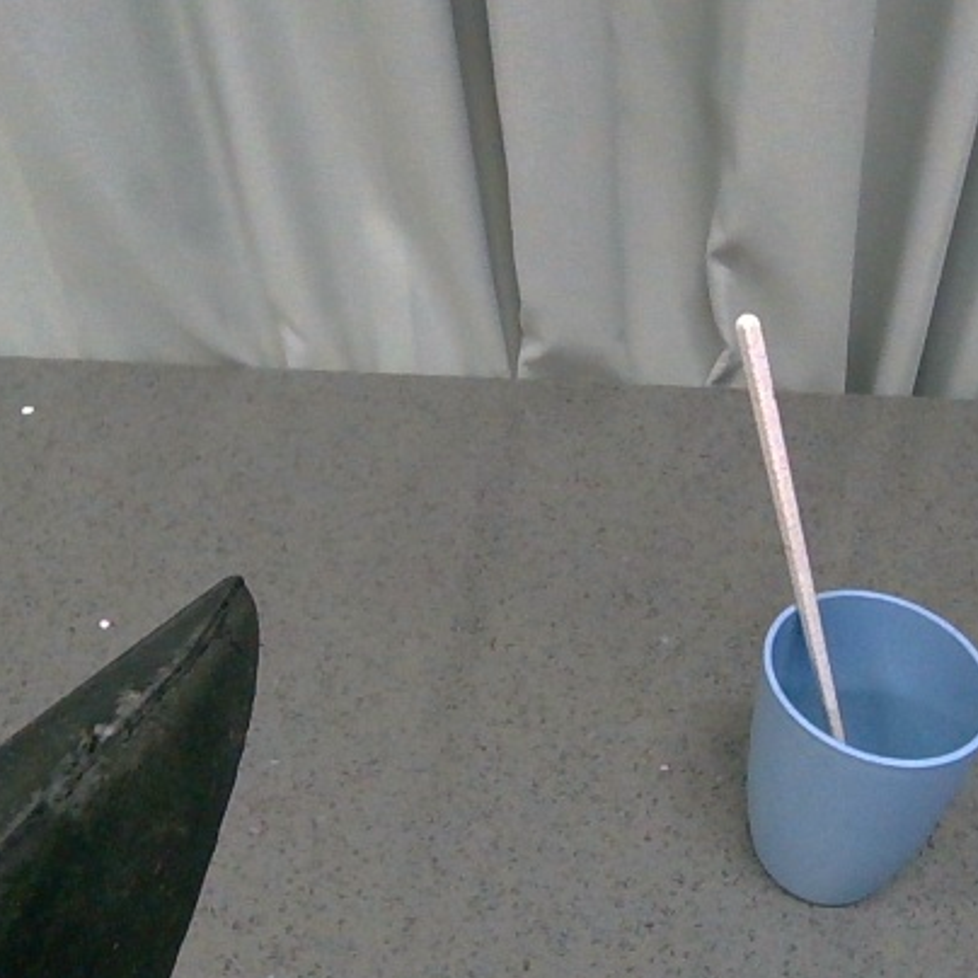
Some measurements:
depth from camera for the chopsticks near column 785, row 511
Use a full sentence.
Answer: Measured from the camera, the chopsticks near column 785, row 511 are 31.5 centimeters away.
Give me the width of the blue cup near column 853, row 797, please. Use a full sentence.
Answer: Edge to edge, the blue cup near column 853, row 797 spans 7.3 centimeters.
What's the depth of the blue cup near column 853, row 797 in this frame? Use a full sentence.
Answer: The camera is separated from the blue cup near column 853, row 797 by 31.9 centimeters.
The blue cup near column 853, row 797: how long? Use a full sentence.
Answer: The longest side of the blue cup near column 853, row 797 is approximately 11.9 centimeters.
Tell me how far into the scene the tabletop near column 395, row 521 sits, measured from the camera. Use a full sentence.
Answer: The camera's distance to the tabletop near column 395, row 521 comes out to 55.5 centimeters.
